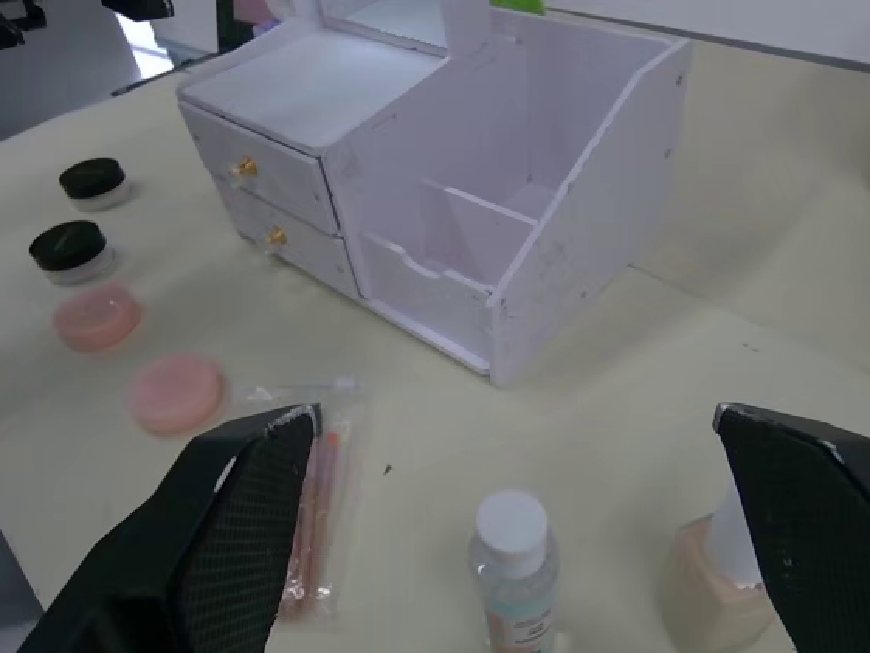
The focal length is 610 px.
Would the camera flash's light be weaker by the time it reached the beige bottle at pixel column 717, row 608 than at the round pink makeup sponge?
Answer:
no
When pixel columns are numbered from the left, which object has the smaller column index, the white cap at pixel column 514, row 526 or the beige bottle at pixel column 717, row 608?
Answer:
the white cap
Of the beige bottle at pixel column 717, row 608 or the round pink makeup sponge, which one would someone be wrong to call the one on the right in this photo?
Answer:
the round pink makeup sponge
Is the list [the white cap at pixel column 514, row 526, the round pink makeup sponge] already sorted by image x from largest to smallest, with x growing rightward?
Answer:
yes
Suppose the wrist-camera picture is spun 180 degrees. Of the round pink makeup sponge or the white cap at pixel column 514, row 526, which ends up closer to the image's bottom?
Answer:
the round pink makeup sponge
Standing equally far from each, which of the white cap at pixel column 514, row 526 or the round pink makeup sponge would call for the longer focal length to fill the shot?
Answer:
the white cap
